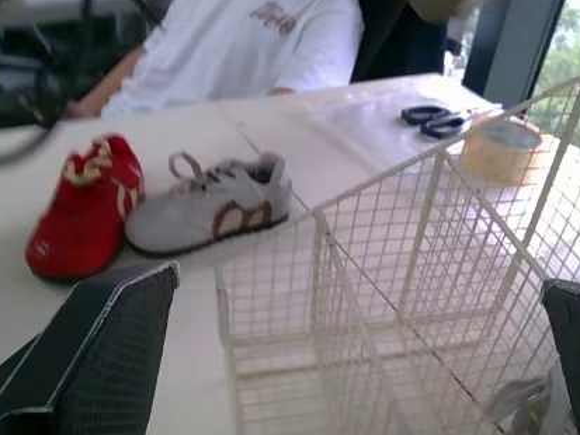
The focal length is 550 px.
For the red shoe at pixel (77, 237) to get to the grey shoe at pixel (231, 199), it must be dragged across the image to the right.
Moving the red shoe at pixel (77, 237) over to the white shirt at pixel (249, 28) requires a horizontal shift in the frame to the right.
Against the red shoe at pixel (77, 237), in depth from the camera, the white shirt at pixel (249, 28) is farther.
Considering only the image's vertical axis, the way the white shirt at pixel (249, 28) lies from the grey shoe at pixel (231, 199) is up.
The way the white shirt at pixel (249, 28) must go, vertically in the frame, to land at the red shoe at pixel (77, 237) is down.
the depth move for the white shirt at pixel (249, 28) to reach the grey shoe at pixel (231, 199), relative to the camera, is closer
